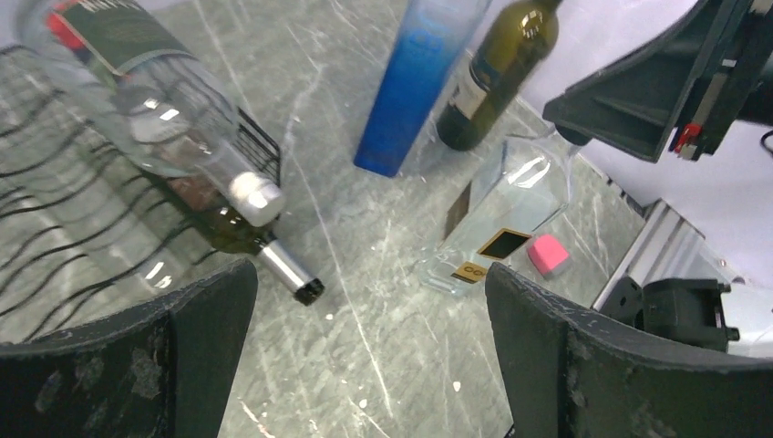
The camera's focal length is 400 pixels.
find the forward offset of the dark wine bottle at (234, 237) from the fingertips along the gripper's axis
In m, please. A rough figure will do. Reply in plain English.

The gripper's remaining advance to be level with the dark wine bottle at (234, 237) is 0.14 metres.

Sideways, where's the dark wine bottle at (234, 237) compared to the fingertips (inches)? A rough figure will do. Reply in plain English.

Measured left/right from the fingertips, the dark wine bottle at (234, 237) sits 6 inches left.

